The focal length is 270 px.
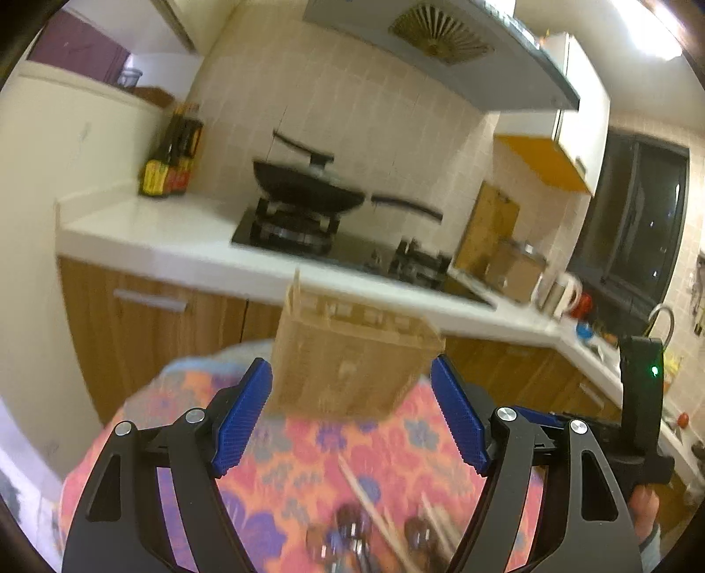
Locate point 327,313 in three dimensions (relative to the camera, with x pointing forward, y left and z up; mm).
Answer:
(324, 30, -25)

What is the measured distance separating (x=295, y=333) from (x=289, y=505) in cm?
17.4

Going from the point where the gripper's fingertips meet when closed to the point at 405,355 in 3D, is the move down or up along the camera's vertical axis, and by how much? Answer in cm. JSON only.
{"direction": "down", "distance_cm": 3.4}

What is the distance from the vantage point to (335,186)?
54.3cm

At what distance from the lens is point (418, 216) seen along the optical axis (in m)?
1.087

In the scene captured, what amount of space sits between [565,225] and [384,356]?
150.4cm

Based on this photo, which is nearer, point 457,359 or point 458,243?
point 457,359

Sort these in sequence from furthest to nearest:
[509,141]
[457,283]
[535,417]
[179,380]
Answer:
[509,141], [457,283], [179,380], [535,417]

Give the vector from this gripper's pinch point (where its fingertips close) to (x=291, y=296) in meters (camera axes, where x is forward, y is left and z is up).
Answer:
(0.149, 0.063, 0.030)

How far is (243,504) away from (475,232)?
1.287 meters

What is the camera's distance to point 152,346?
39.8 centimetres

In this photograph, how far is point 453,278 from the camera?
0.893m

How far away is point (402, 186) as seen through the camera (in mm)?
1010

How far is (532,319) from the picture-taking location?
2.703 ft

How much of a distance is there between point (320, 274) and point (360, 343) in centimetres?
22.2

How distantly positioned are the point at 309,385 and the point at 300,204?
44.0cm

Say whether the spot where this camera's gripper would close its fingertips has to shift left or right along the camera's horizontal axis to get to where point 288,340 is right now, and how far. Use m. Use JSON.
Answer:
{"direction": "left", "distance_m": 0.061}

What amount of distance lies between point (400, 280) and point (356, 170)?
1.795ft

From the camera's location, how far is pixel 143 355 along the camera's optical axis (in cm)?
39.9

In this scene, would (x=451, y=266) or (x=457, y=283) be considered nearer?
(x=457, y=283)

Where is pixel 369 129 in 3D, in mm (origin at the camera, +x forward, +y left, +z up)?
(872, -62, 602)

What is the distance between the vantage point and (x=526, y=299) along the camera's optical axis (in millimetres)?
986

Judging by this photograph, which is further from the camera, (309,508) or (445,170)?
(445,170)

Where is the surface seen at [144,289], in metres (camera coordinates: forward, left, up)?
(0.350, 0.342, 0.005)

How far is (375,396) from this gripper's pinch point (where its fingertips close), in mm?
209

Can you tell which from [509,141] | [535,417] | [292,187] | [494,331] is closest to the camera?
[535,417]

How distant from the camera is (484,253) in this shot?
4.002ft
